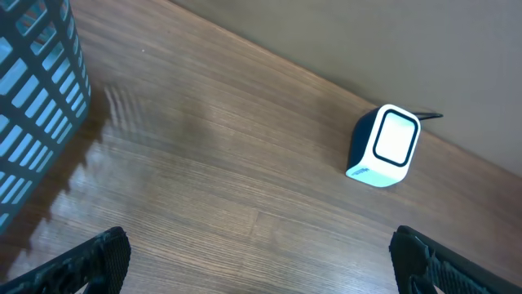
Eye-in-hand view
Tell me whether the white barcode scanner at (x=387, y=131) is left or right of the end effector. right
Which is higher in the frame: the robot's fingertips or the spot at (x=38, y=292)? the robot's fingertips
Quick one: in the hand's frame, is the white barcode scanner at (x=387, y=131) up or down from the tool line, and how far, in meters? down 0.09 meters
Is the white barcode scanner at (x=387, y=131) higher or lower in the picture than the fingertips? higher
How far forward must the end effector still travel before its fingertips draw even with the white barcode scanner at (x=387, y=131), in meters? about 0.32 meters
